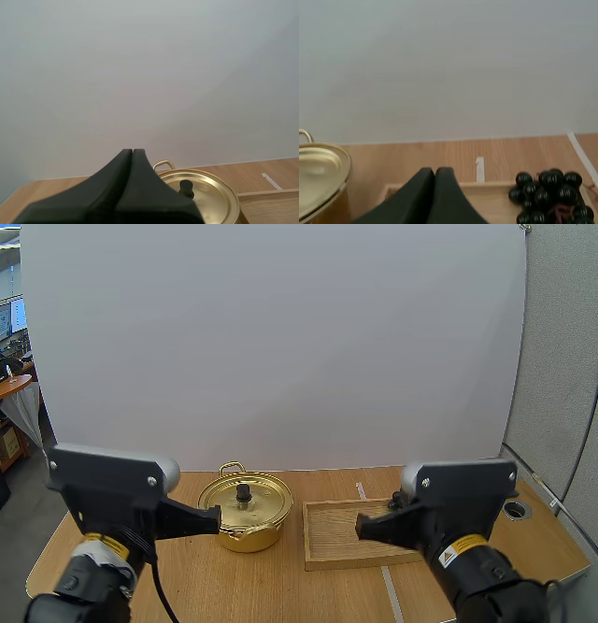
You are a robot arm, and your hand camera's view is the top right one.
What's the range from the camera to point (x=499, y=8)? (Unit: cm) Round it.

41 centimeters

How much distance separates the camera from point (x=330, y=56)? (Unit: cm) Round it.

47 centimeters

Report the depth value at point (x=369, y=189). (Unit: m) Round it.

0.42 meters

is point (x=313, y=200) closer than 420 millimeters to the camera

yes

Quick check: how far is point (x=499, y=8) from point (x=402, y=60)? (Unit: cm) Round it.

18 centimeters

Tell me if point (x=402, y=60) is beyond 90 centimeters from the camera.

no

